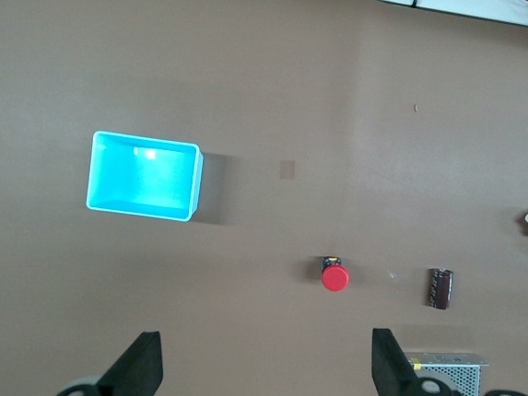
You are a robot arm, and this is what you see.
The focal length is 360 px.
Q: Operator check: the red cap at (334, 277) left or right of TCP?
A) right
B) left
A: A
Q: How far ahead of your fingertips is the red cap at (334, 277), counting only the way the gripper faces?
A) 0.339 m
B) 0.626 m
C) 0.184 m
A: A
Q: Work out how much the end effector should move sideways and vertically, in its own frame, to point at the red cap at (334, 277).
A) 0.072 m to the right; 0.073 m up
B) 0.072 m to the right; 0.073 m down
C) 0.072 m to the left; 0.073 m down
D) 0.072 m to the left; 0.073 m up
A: B
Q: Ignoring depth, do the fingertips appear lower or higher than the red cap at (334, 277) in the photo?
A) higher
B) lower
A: B
